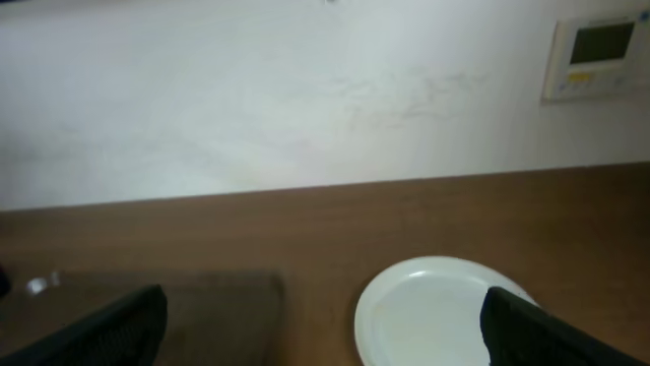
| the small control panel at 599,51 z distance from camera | 502 millimetres |
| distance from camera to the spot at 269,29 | 525 millimetres |
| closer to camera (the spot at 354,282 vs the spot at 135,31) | the spot at 354,282 |
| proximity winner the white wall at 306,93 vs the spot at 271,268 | the spot at 271,268 |
